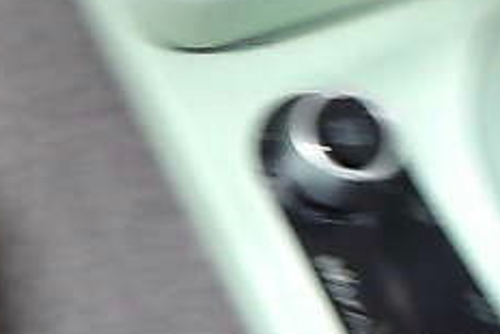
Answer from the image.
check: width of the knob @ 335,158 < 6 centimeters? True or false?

True.

